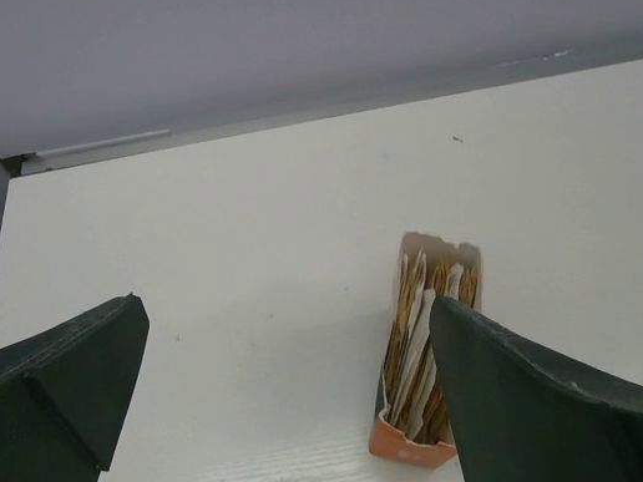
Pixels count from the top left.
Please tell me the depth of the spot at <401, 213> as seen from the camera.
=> approx. 515 millimetres
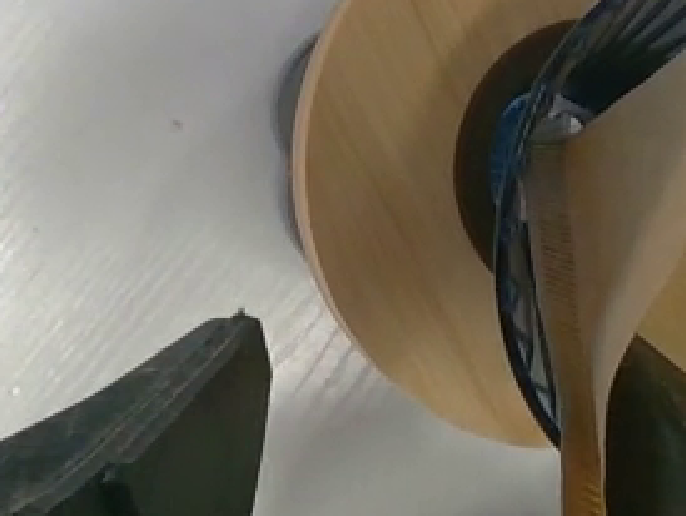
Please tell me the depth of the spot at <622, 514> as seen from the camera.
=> approx. 116 millimetres
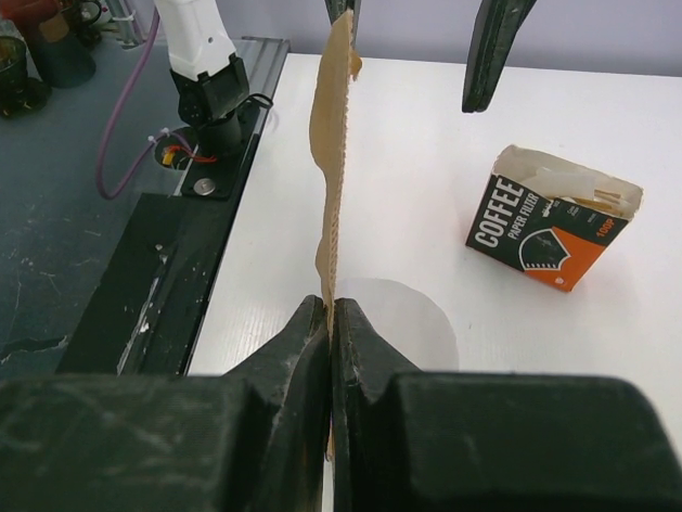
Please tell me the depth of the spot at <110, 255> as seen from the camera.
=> approx. 530 millimetres
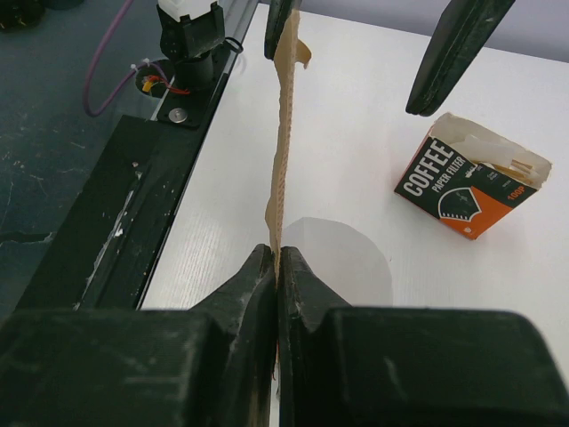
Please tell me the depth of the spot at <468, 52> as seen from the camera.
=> approx. 108 millimetres
